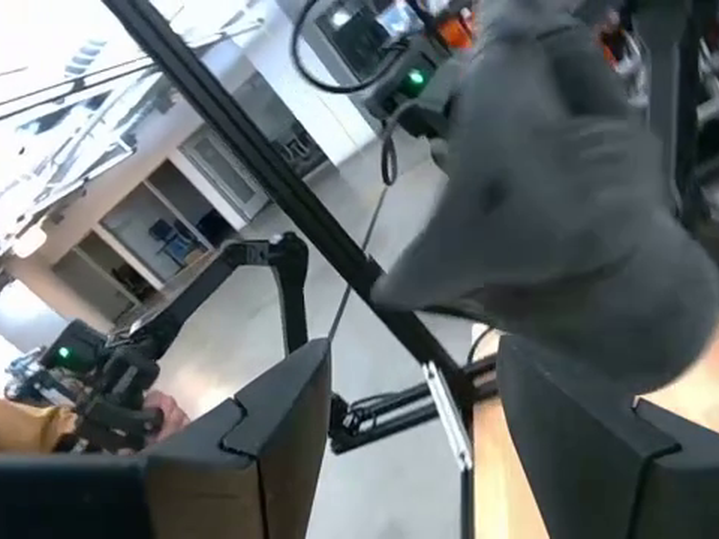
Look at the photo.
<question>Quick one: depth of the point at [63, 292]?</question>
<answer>approximately 209.3 inches</answer>
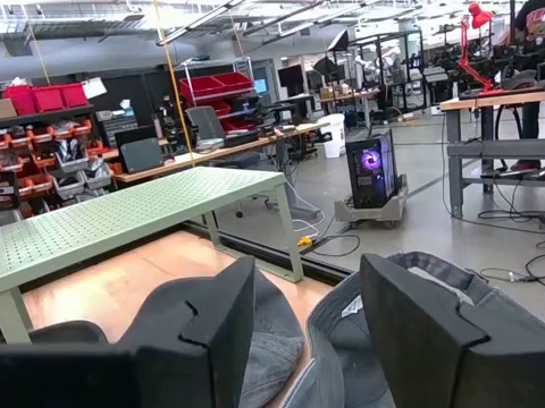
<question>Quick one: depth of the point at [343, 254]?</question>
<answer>approximately 102.9 inches</answer>
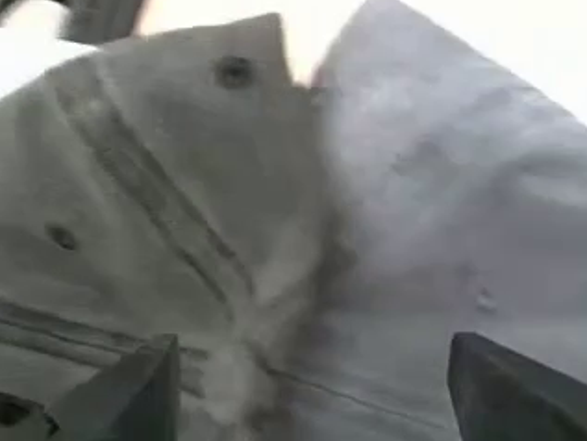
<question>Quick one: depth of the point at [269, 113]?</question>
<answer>approximately 5.8 inches</answer>
